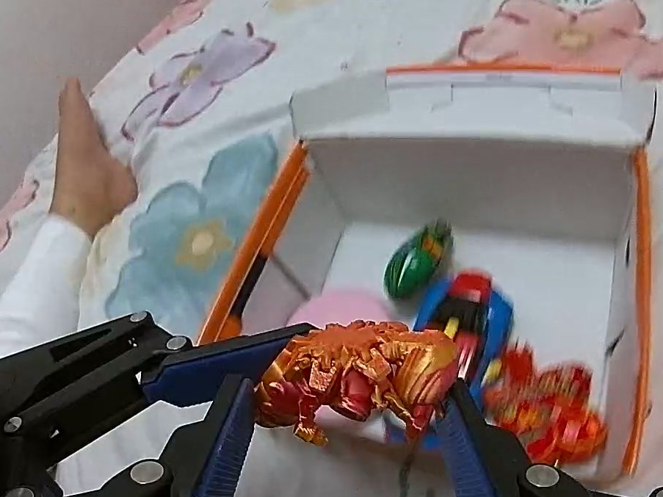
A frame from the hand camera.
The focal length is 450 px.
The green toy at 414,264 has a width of 2.9 centimeters.
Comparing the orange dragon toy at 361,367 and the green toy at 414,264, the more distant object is the green toy.
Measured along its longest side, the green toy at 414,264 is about 5.9 centimeters.
